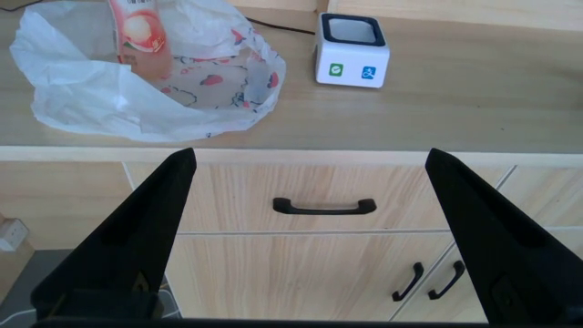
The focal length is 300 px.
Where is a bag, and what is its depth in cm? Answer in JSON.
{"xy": [136, 92], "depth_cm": 23.5}
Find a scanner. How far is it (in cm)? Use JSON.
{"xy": [352, 49], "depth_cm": 39.4}
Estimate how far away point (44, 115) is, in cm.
23.5
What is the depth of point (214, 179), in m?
0.338
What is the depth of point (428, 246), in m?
0.472
